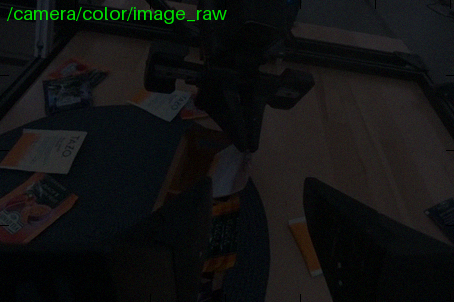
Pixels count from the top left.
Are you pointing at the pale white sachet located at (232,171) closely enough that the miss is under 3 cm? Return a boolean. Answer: False
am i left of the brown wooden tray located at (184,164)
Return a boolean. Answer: False
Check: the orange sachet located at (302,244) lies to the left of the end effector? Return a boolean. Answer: False
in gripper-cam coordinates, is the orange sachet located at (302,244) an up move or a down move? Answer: To aim directly at the orange sachet located at (302,244), the end effector must shift, in its own camera frame, down.
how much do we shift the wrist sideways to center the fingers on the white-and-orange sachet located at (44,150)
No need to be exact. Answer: The side-to-side move that centers the gripper on the white-and-orange sachet located at (44,150) is 25 cm left.
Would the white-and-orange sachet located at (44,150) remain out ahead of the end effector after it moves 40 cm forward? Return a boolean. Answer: False
